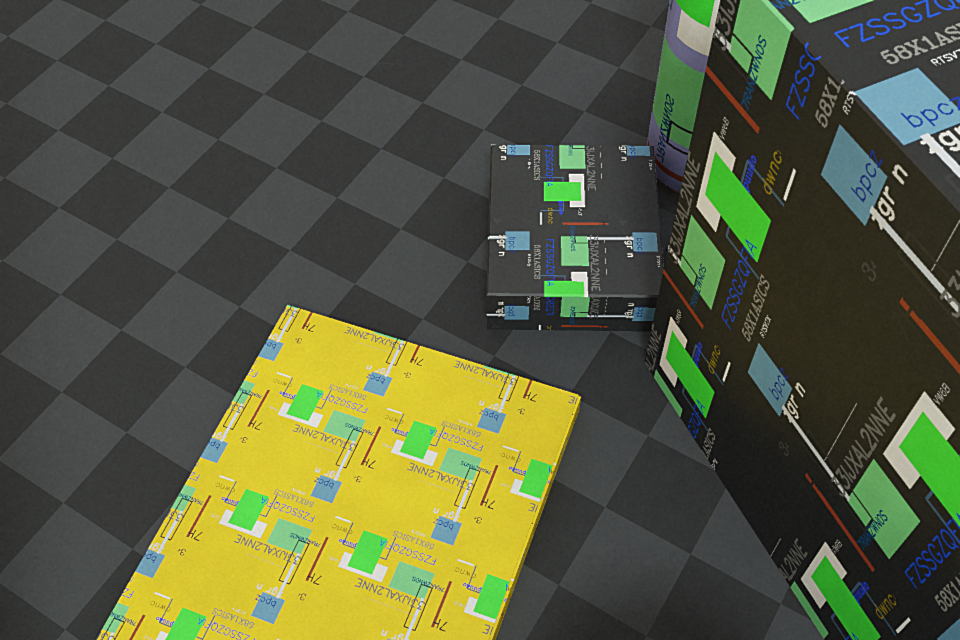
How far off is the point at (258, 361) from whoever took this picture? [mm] 447 mm
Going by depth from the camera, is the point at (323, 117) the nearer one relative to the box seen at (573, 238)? no
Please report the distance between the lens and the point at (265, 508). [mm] 410 mm
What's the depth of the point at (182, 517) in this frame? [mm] 408 mm
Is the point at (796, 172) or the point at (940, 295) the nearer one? the point at (940, 295)
